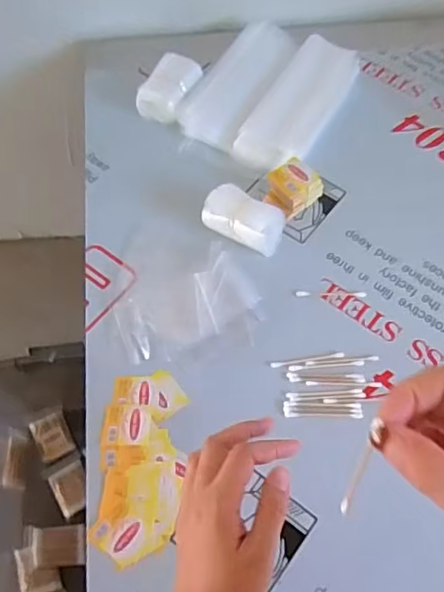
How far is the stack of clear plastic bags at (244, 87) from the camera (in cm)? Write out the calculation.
Endpoints: (272, 24), (196, 140)
Physical size ≈ 17.2 cm
Apparent size = √((272 − 196)² + (140 − 24)²) = 139 px
Focal length ≈ 560 px
Distance from the camera = focal length × physical size ÷ apparent size = 560 × 17.2 ÷ 139 = 69.3 cm
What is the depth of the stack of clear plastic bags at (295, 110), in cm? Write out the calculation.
Endpoints: (341, 48), (254, 167)
Physical size ≈ 18.0 cm
Apparent size = √((341 − 254)² + (167 − 48)²) = 147 px
Distance from the camera = focal length × physical size ÷ apparent size = 560 × 18.0 ÷ 147 = 68.6 cm
